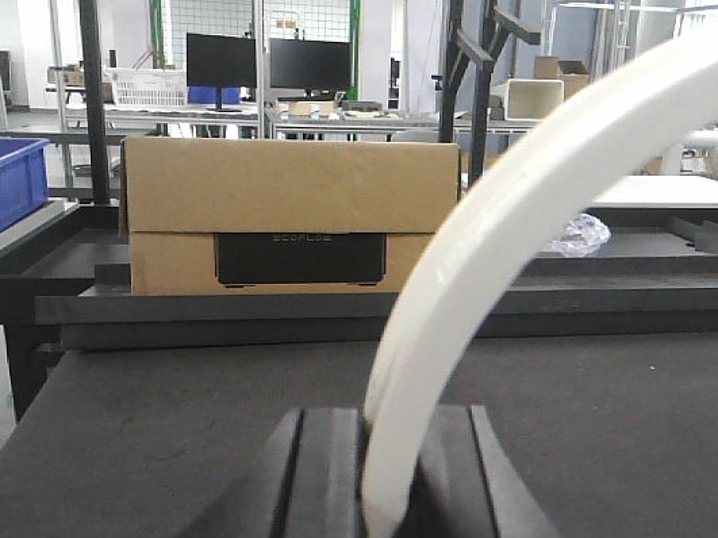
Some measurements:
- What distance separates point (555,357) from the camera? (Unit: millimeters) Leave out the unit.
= 947
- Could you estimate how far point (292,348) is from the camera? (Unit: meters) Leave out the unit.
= 0.945
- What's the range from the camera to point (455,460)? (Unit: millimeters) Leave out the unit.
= 91
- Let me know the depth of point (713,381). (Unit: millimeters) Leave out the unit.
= 891
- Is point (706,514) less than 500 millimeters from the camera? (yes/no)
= no
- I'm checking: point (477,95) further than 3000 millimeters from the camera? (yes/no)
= no
